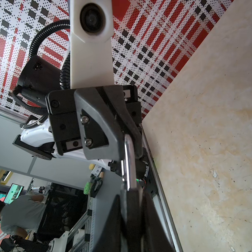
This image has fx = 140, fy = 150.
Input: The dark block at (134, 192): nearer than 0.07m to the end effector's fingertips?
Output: yes
